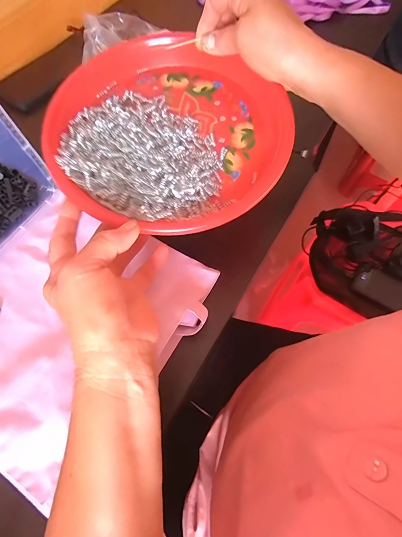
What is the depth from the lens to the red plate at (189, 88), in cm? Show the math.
Edges: (41, 133), (294, 133)
Real size across the line of sight ~ 25.8 cm
Apparent size = 294 - 41 = 253 px
Focal length ~ 310 px
Distance from the camera = focal length * real size / apparent size = 310 * 25.8 / 253 = 31.6 cm
